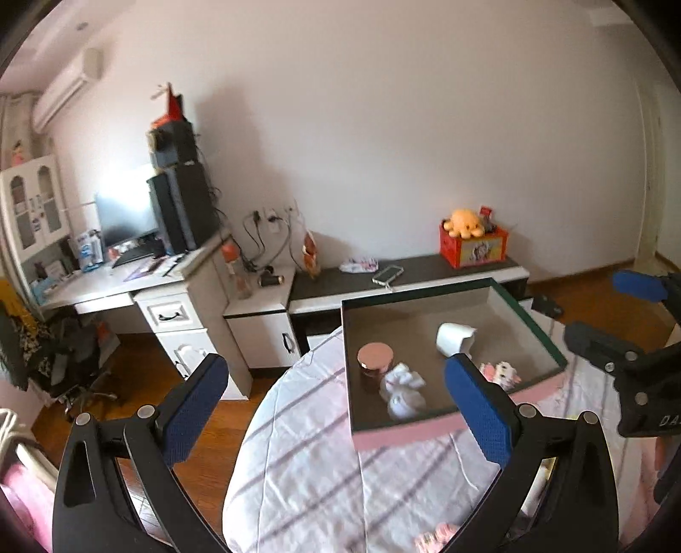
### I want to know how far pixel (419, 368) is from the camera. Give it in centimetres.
around 33.6 cm

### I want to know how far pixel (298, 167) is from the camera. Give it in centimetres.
around 117.0 cm

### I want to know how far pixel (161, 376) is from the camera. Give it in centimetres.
around 132.9 cm

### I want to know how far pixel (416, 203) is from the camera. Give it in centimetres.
around 125.9 cm

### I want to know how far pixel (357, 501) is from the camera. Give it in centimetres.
around 19.1 cm

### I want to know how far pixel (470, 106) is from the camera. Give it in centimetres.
around 101.3 cm

